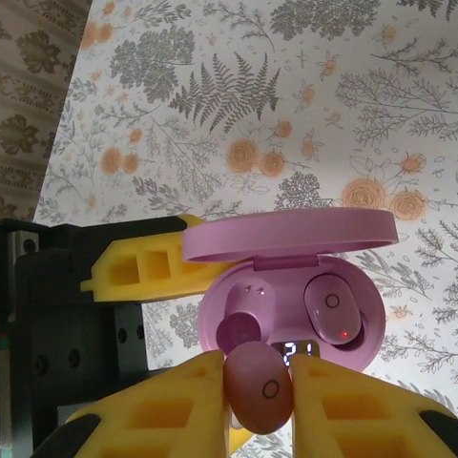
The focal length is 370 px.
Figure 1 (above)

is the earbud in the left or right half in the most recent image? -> right
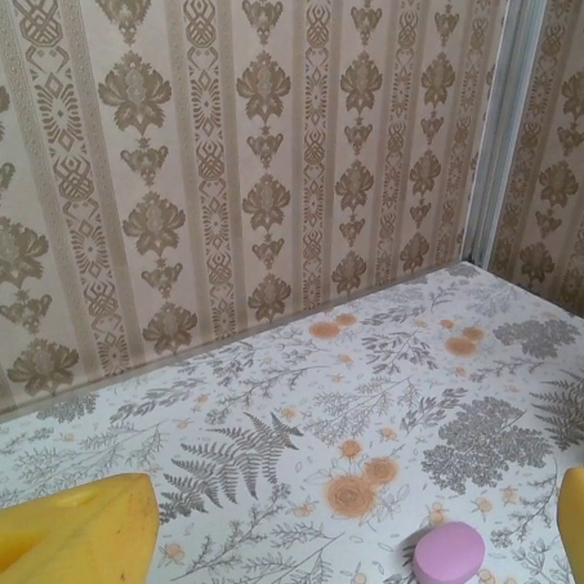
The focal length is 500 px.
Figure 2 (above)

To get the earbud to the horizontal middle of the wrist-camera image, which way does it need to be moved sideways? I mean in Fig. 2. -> left
